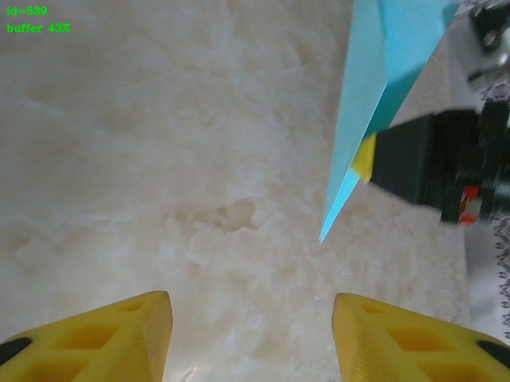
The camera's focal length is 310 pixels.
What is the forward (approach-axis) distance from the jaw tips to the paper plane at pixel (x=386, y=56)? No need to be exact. 158 mm
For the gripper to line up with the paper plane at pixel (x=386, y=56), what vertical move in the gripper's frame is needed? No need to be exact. 64 mm up
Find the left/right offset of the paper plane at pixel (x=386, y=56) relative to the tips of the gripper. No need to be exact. 90 mm right
